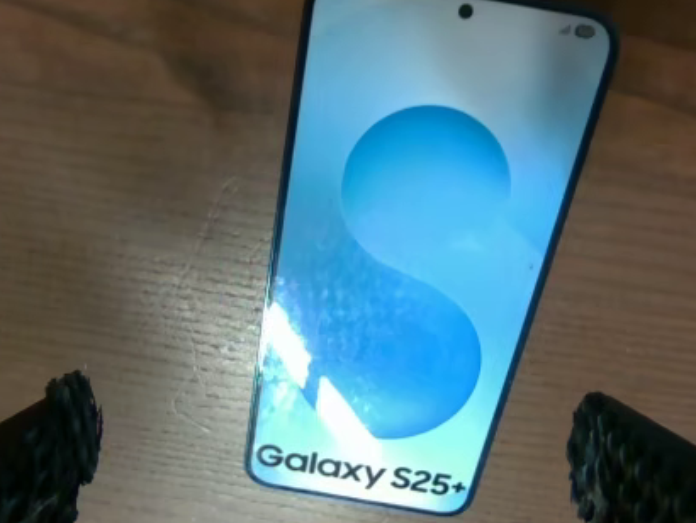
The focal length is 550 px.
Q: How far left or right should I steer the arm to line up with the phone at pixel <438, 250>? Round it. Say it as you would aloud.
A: Right three centimetres
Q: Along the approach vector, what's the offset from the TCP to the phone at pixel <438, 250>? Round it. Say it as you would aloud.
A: Six centimetres
